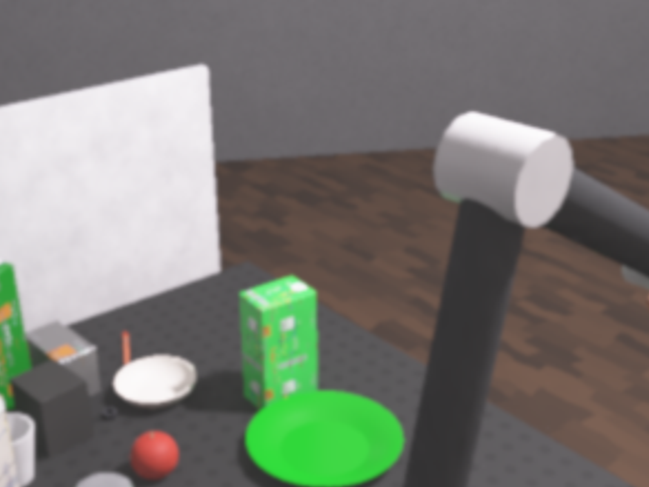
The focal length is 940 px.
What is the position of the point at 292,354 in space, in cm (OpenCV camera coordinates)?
(-4.7, 16.1, 135.6)

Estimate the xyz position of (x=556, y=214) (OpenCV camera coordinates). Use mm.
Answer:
(176, -21, 733)

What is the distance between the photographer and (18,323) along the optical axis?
4.431 ft

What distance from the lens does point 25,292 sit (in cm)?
167.5

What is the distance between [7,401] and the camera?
1358 millimetres

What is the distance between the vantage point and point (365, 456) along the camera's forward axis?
127.5 centimetres

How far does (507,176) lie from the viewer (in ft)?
2.194

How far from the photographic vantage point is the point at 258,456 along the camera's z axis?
1246 mm

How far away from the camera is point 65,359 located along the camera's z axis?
1.360 metres

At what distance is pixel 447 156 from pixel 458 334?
13.5 cm

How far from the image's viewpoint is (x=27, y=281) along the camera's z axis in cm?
167.1

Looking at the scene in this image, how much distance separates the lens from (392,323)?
288.1 cm

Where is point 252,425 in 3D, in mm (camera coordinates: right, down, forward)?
(-101, 254, 1304)
